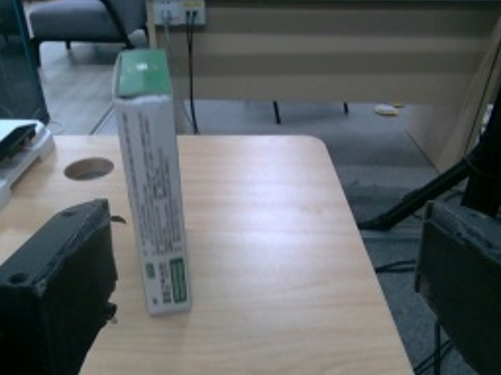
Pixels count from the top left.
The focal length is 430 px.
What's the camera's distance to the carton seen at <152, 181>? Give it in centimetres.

21.7

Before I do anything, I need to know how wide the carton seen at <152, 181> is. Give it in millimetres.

28

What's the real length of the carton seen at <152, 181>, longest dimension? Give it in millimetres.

158

